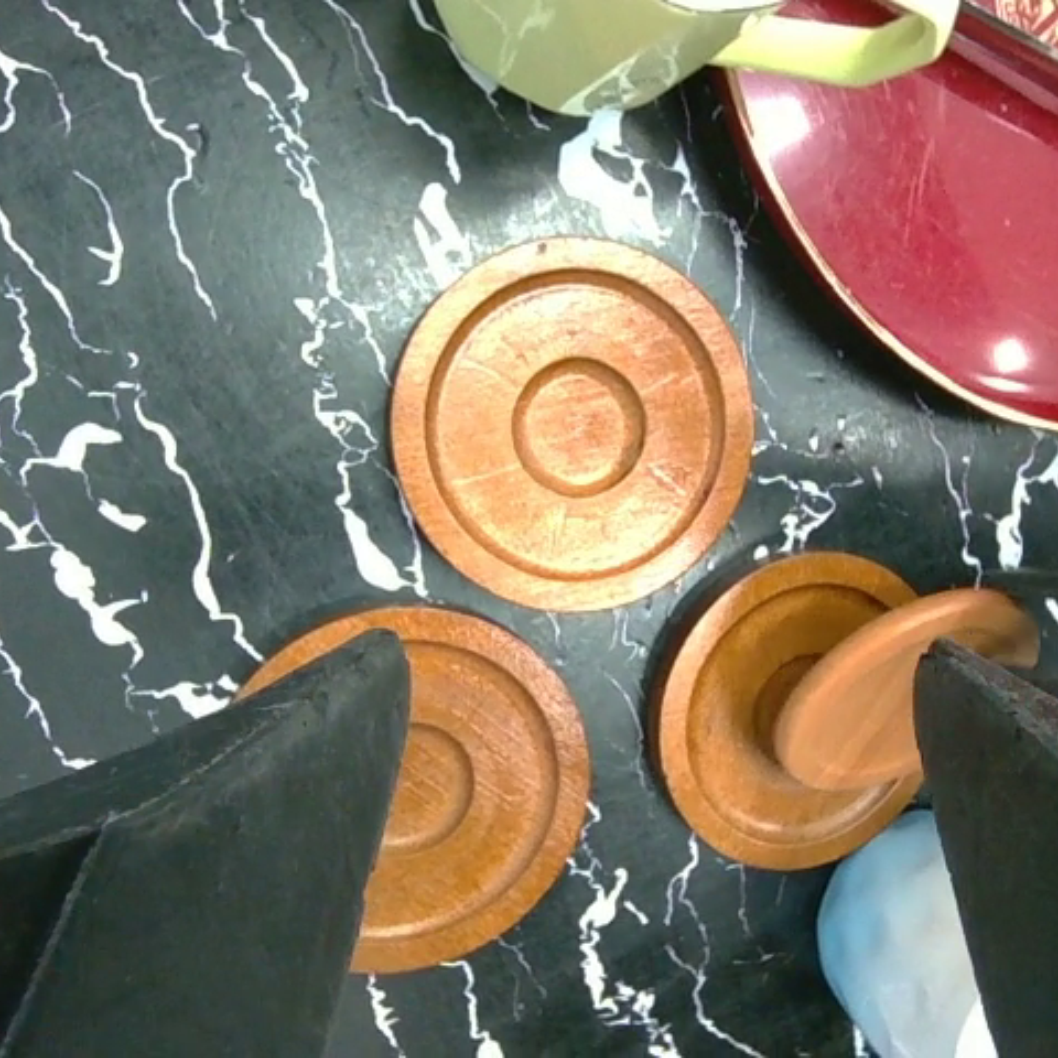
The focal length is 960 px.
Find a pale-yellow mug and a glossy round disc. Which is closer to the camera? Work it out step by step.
Pale-yellow mug: at (589, 56), depth: about 20.6 cm
Glossy round disc: at (569, 395), depth: about 28.2 cm
Compare the depths: 20.6 < 28.2
Answer: pale-yellow mug
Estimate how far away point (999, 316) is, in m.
0.333
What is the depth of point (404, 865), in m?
0.279
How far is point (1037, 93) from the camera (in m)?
0.323
